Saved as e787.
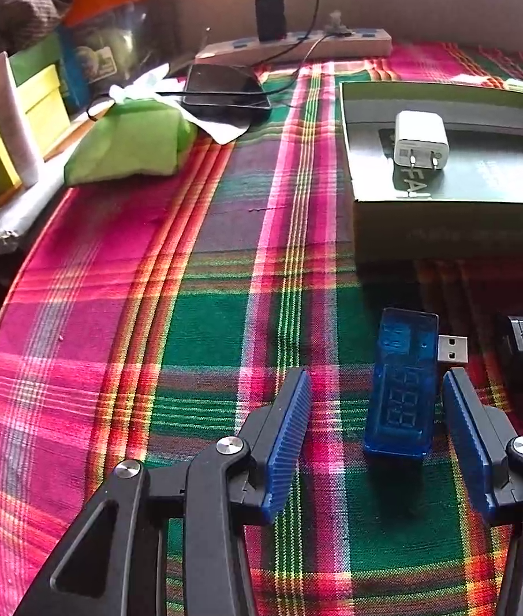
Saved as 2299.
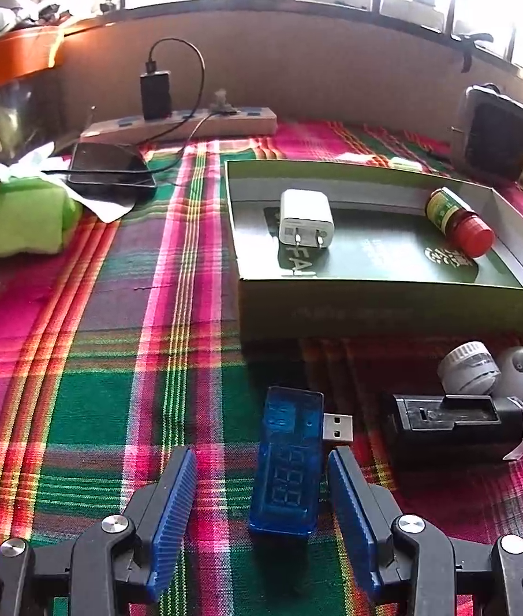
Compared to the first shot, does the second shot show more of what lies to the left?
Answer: No
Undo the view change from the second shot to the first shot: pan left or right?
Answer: Right
